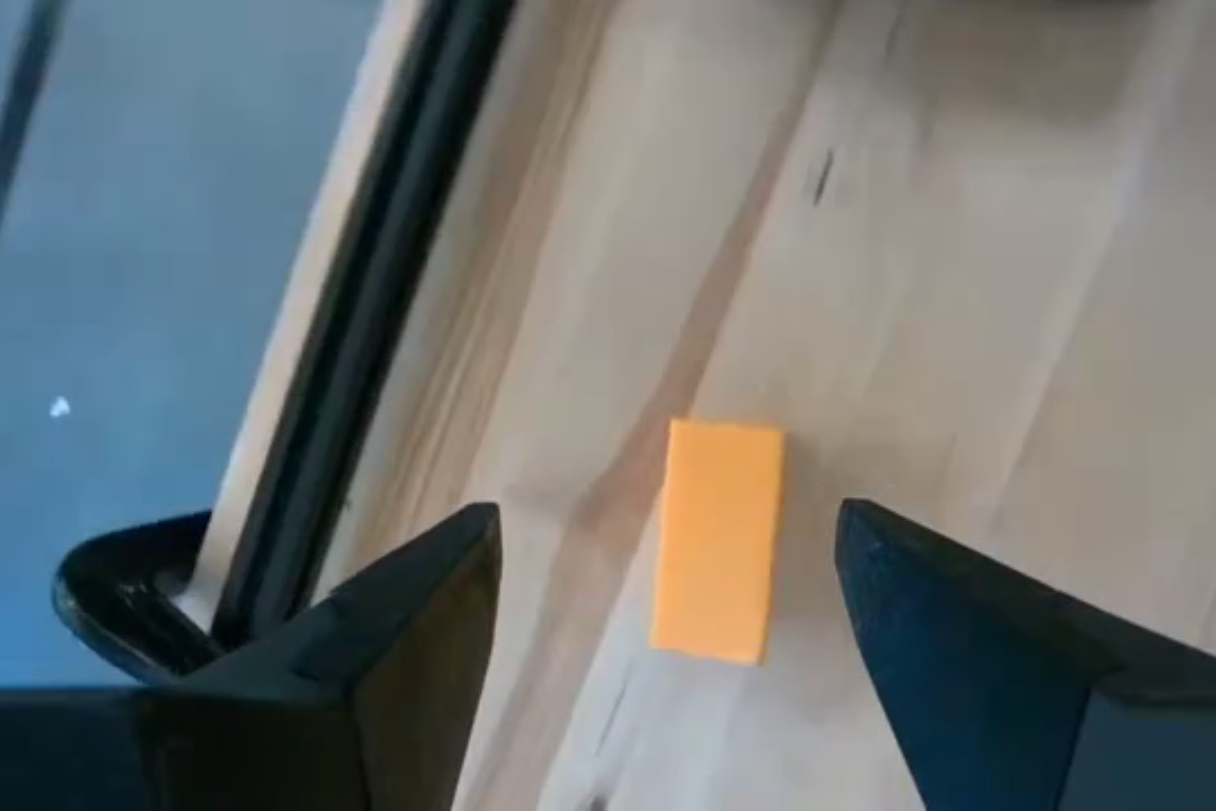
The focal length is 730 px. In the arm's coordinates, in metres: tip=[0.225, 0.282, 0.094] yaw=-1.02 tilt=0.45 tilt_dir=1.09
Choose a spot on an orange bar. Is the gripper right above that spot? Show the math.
Orange bar: pixel (719, 537)
Where the gripper would land: (729, 499)
Offset right in the picture ≈ -0.003 m
Offset up in the picture ≈ -0.010 m
Picture right, in the arm's axes = (cos(yaw), sin(yaw)) = (cos(-1.02), sin(-1.02)) = (0.523, -0.852)
Picture up, in the arm's axes = (-sin(yaw), cos(yaw)) = (0.852, 0.523)
Move = offset right × picture right + offset up × picture up = -0.003 × (0.523, -0.852) + (-0.010) × (0.852, 0.523) = (-0.010, -0.003) m
Target = tip + move = (0.225, 0.282) + (-0.010, -0.003) = (0.215, 0.279) m
Distance to move = √((-0.010)² + (-0.003)²) = 0.010 m
Lined up (within 0.02 m)? 0.010 < 0.02, so yes
